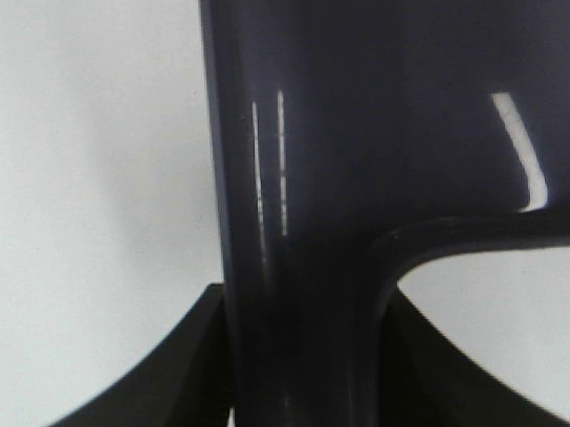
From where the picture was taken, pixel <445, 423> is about 7 cm away.
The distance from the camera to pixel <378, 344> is 11 cm.
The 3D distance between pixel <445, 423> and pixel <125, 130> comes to 14 cm.
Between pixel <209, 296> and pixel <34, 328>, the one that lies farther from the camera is pixel <34, 328>.
